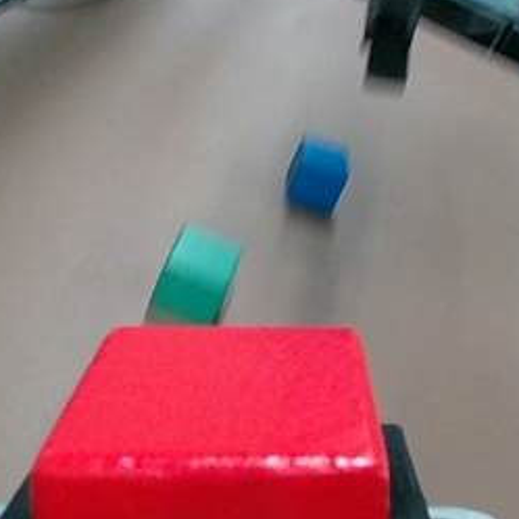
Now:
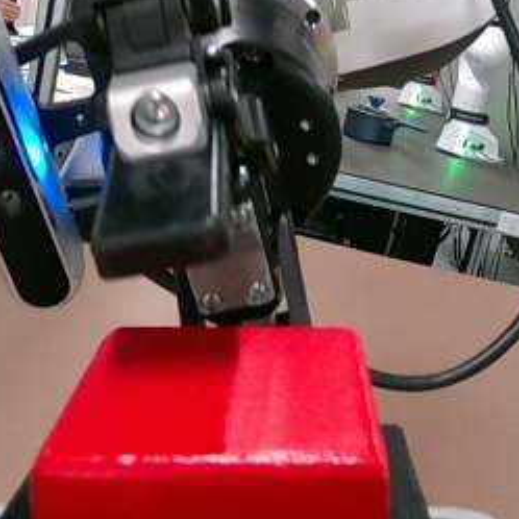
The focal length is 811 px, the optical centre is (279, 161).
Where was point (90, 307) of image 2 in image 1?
[240, 44]
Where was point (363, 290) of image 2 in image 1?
[471, 84]
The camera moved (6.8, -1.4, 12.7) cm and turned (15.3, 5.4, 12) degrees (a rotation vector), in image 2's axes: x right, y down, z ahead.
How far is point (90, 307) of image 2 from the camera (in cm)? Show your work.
Match in image 1: (240, 44)
Lens distortion: small
Corrected for the turn = (240, 44) rotated by (-15.3, -5.4, -12) degrees = (162, 279)
Parallax in x = 162 − 90 = 72 px
Pixels from centre = 162 − 279 = -117 px
Depth = (focal length × move right − pixels from centre × move ahead) ÷ parallax = (811 × 6.8 − (-117) × 12.7) ÷ 72 = (5514.8 − (-1485.9)) ÷ 72 = 7000.7 ÷ 72 = 97.2 cm
